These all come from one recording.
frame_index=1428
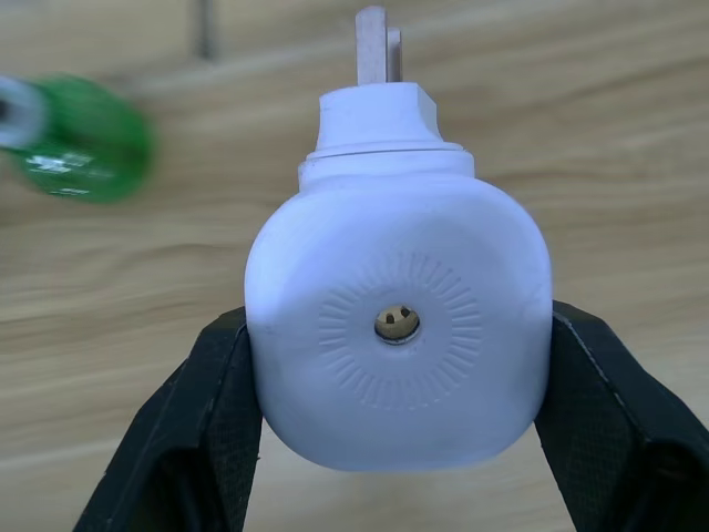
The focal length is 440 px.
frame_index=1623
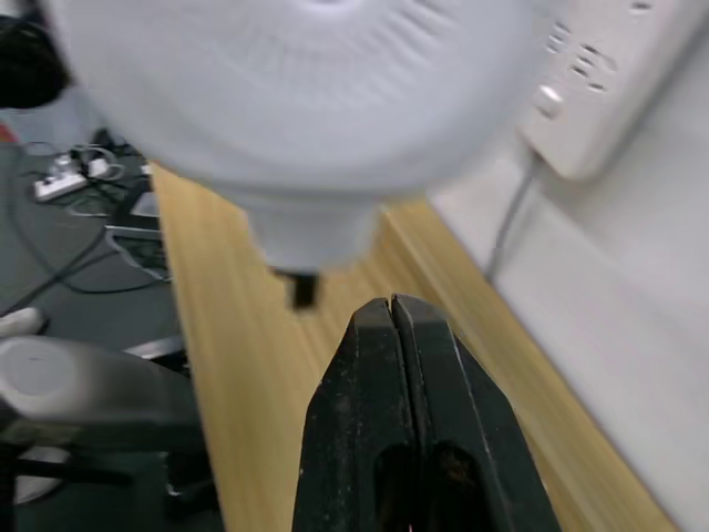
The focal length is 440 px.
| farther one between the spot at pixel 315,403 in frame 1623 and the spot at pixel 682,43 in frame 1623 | The spot at pixel 682,43 in frame 1623 |
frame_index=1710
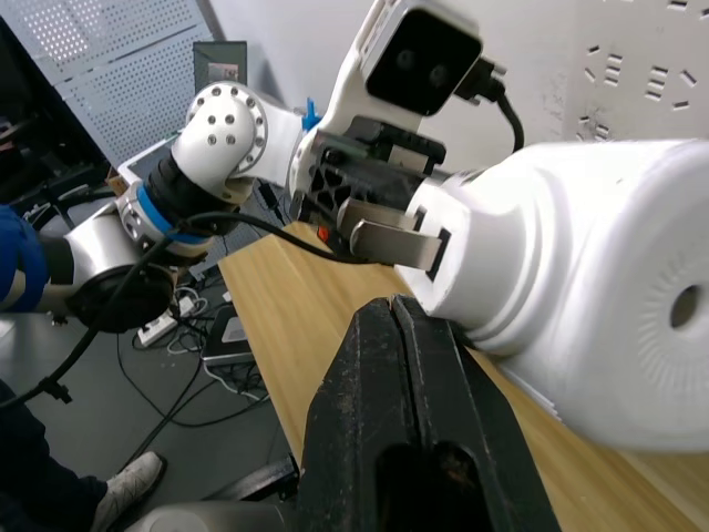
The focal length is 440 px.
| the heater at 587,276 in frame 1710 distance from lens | 6.6 centimeters |
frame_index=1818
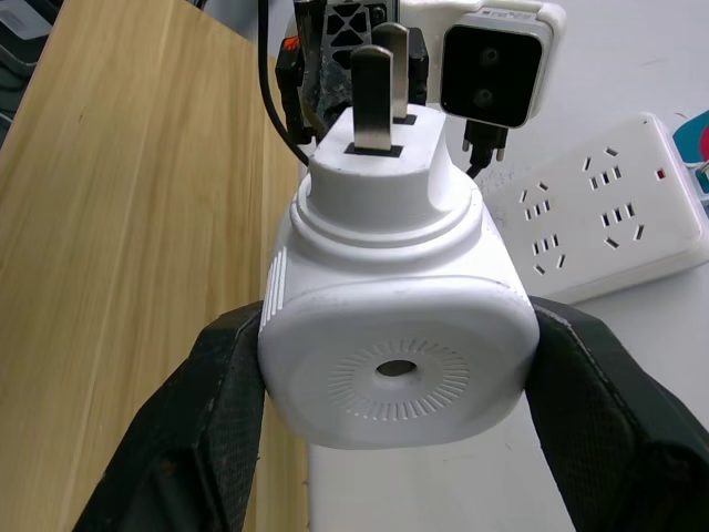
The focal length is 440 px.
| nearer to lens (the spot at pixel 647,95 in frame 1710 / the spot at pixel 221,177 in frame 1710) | The spot at pixel 647,95 in frame 1710 |
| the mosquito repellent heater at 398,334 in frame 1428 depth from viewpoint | 8.3 centimeters |
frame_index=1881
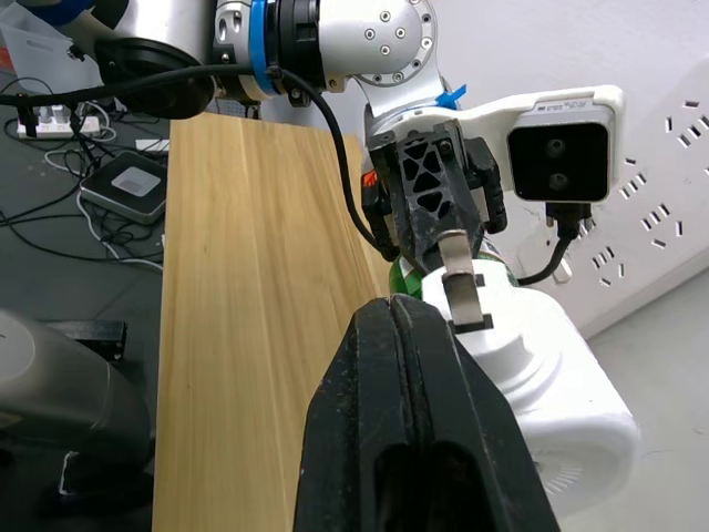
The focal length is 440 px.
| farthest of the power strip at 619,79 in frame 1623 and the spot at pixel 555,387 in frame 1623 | The spot at pixel 555,387 in frame 1623 |
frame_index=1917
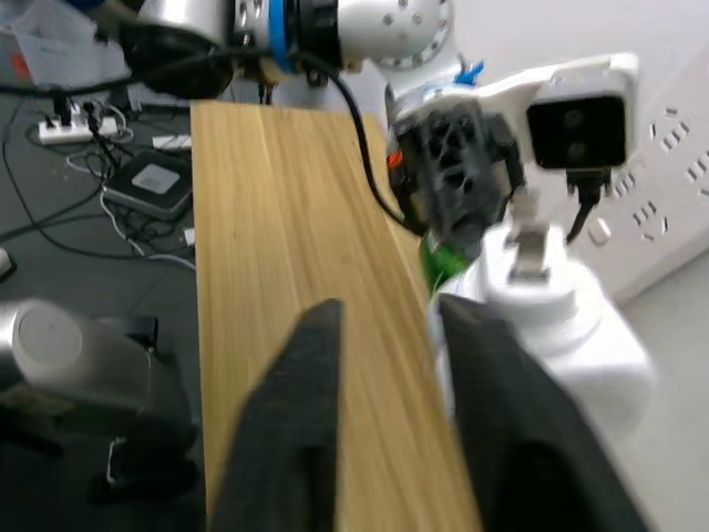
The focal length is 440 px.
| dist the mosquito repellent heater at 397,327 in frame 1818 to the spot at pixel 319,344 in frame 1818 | 1.5 centimeters |
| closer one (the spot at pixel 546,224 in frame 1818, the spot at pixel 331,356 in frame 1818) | The spot at pixel 331,356 in frame 1818 |
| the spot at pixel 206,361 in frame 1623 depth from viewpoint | 36.3 centimeters |
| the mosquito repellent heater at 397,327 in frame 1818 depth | 7.7 centimeters |
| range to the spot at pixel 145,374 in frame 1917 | 47.1 centimeters |
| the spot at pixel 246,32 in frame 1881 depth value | 25.5 centimeters |
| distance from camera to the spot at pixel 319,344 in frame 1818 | 7.9 centimeters |
